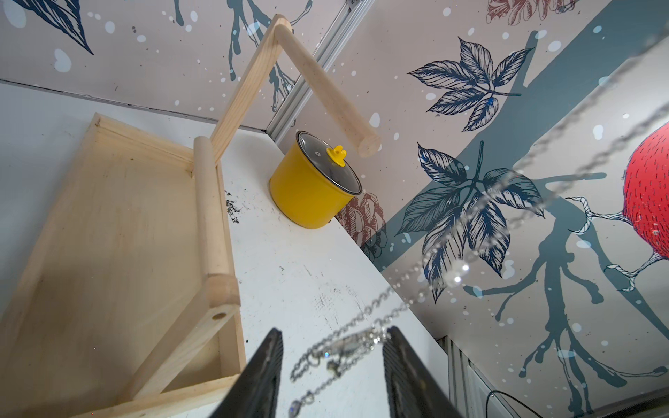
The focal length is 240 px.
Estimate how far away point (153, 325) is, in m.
0.22
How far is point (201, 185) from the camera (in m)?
0.16
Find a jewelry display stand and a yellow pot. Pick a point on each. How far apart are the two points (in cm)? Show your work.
Jewelry display stand: at (122, 340), depth ≈ 19.6 cm
Yellow pot: at (314, 183), depth ≈ 42.2 cm
Difference across the image ≈ 20.2 cm
Depth difference = 42.2 - 19.6 = 22.6 cm
Distance = sqrt(difference across the image^2 + depth difference^2) = sqrt(20.2^2 + 22.6^2) = 30.3 cm
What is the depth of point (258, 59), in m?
0.27
